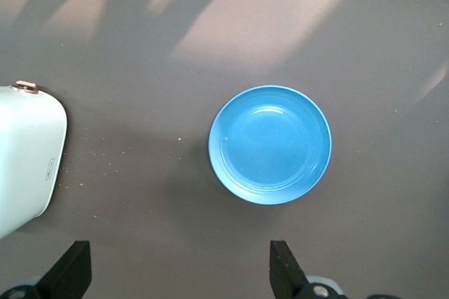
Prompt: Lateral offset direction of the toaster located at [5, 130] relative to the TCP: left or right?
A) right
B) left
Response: B) left

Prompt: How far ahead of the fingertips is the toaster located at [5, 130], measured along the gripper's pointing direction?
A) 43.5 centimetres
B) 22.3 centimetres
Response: B) 22.3 centimetres

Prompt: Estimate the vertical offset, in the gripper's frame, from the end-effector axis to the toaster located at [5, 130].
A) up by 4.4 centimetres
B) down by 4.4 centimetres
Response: A) up by 4.4 centimetres

